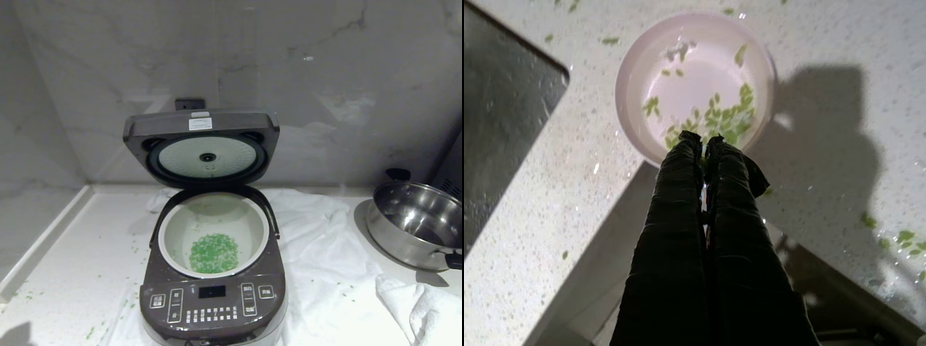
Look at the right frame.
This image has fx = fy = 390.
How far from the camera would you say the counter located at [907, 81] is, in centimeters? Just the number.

31.6

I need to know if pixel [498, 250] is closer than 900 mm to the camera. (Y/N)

Y

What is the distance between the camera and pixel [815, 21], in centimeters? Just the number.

32.7

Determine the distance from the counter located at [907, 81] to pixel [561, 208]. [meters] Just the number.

0.309

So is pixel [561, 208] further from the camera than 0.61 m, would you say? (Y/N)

N

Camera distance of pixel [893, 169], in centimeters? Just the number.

31.7

